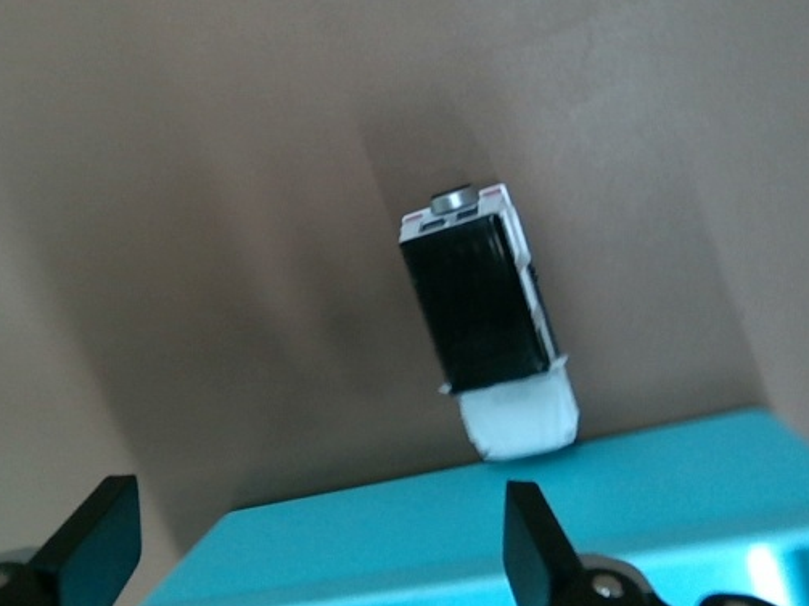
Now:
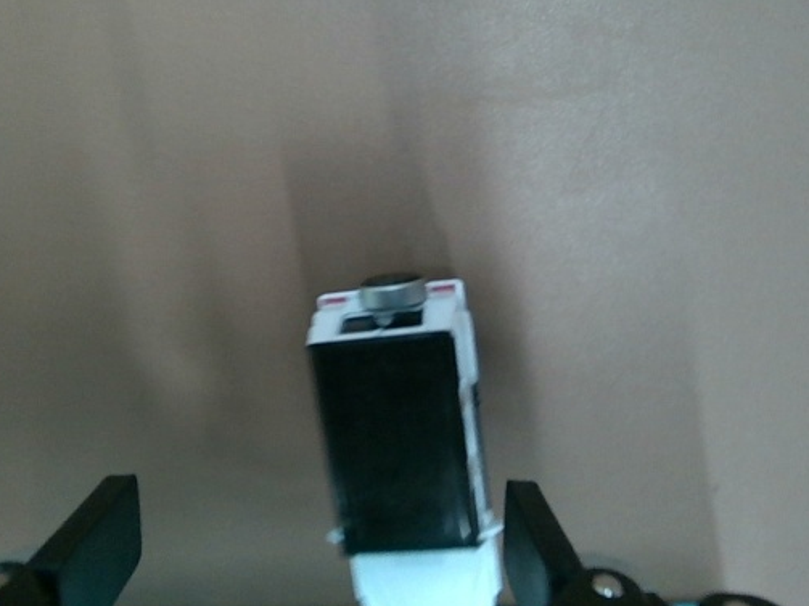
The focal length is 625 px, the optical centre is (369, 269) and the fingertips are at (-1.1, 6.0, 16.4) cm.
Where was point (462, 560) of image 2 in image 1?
[542, 386]
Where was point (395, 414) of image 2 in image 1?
[470, 281]
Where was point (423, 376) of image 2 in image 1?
[485, 250]
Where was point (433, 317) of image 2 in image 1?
[485, 208]
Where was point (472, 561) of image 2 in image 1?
[550, 387]
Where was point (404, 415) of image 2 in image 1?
[476, 281]
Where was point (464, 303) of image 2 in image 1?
[509, 200]
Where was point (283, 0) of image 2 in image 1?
[336, 7]
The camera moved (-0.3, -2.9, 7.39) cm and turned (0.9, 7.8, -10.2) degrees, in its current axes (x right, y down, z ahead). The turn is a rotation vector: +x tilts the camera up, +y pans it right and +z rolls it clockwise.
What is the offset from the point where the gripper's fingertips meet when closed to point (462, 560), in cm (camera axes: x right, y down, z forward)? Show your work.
Match in image 1: (542, 386)
Lens distortion: small
Without the rotation = (542, 386) rotated by (-0.9, -7.8, 10.2) degrees = (431, 414)
Disparity in y = 414 - 560 = -146 px
Pixels from centre = 414 - 269 = 145 px
Depth = (focal length * move down - pixels from centre * move ahead) / disparity = (625 * (-2.9) - 145 * 7.39) / (-146) = (-1812.5 - 1071.55) / (-146) = -2884.05 / (-146) = 19.8 cm
Right of the camera = (x - centre x) * depth / focal length = (462 - 369) * 19.8 / 625 = 2.9 cm
Down from the camera = (y - centre y) * depth / focal length = (560 - 269) * 19.8 / 625 = 9.2 cm
Offset = (right, down, depth) - fingertips = (2.9, 9.2, 19.8) - (-1.1, 6.0, 16.4) = (4.0, 3.2, 3.4) cm
Would the fingertips close on that exact spot? no
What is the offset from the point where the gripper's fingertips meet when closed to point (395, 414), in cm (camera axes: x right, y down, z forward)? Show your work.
Match in image 1: (470, 281)
Lens distortion: small
Without the rotation = (470, 281) rotated by (-0.9, -7.8, 10.2) degrees = (380, 301)
Disparity in y = 301 - 414 = -113 px
Pixels from centre = 301 - 269 = 32 px
Depth = (focal length * move down - pixels from centre * move ahead) / disparity = (625 * (-2.9) - 32 * 7.39) / (-113) = (-1812.5 - 236.48) / (-113) = -2048.98 / (-113) = 18.1 cm
Right of the camera = (x - centre x) * depth / focal length = (395 - 369) * 18.1 / 625 = 0.8 cm
Down from the camera = (y - centre y) * depth / focal length = (414 - 269) * 18.1 / 625 = 4.2 cm
Offset = (right, down, depth) - fingertips = (0.8, 4.2, 18.1) - (-1.1, 6.0, 16.4) = (1.9, -1.8, 1.7) cm
Would the fingertips close on that exact spot? no
